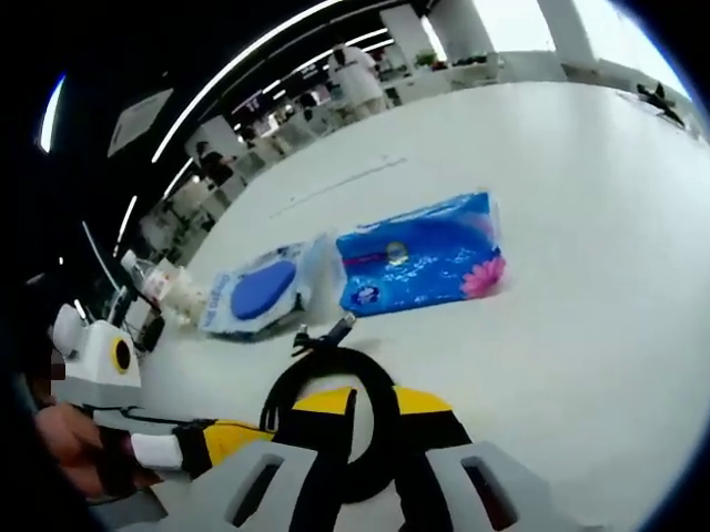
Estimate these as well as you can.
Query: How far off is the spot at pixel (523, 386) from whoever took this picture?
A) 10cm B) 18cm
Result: A
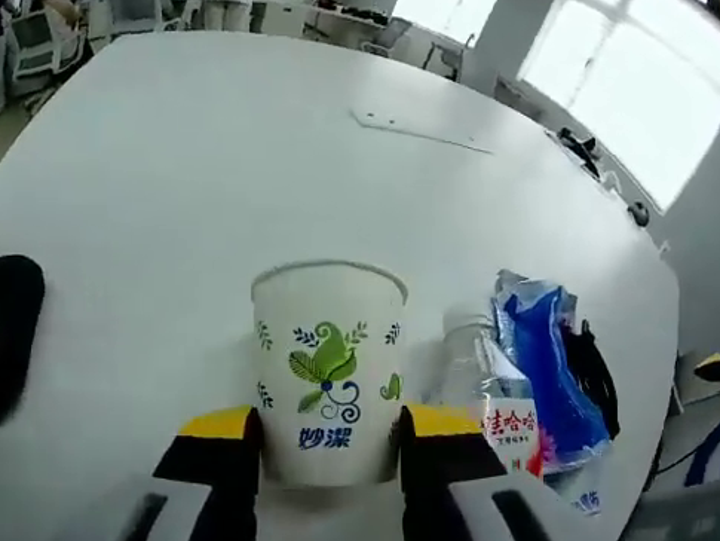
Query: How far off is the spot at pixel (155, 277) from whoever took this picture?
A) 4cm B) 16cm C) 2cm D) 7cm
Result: B
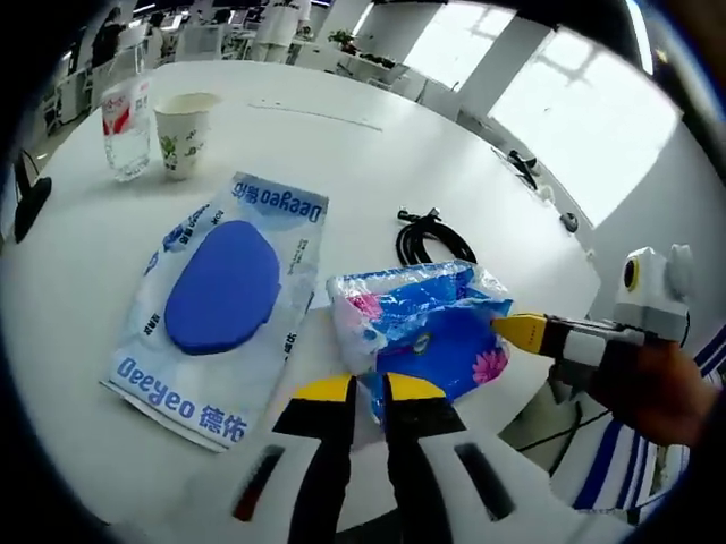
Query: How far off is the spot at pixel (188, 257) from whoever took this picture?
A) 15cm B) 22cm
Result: A
